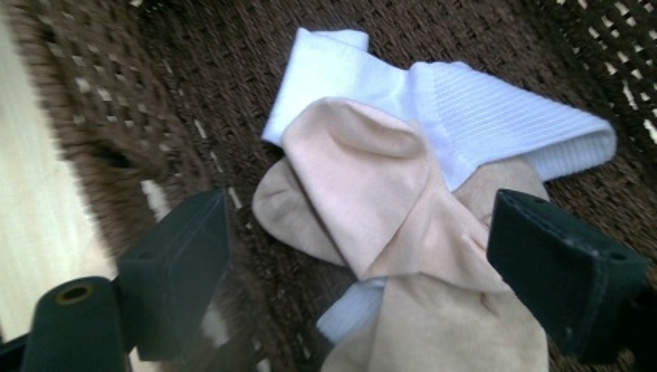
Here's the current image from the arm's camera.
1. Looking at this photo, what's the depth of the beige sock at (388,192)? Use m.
0.176
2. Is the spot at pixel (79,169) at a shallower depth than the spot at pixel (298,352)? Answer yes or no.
yes
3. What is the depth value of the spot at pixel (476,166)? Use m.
0.182
